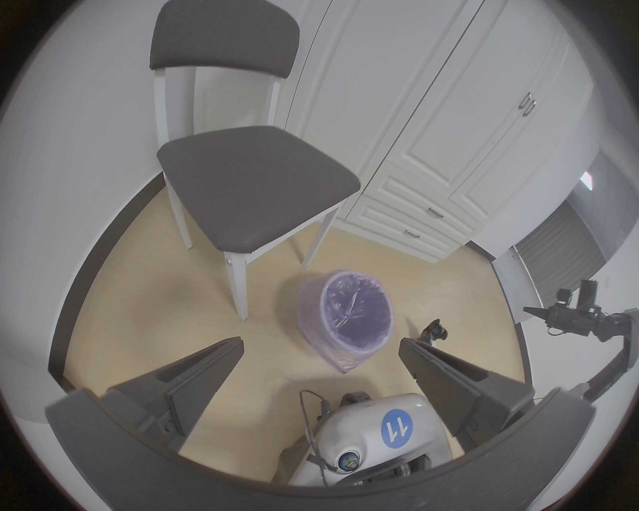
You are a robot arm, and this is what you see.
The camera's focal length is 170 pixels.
Pixel (307, 351) and pixel (394, 201): which of them is farther from the lens?
=> pixel (394, 201)
Does the gap between the lens and pixel (272, 279) exceed 300 mm?
=> yes
Which object, pixel (273, 256) or pixel (175, 293), has more distance to the camera?
=> pixel (273, 256)
Depth order question: does pixel (446, 277) come after pixel (312, 120) going away from the camera?
=> yes
How much distance lies between pixel (273, 256) and pixel (307, 351), point to point in millimetres?
=> approximately 399 mm
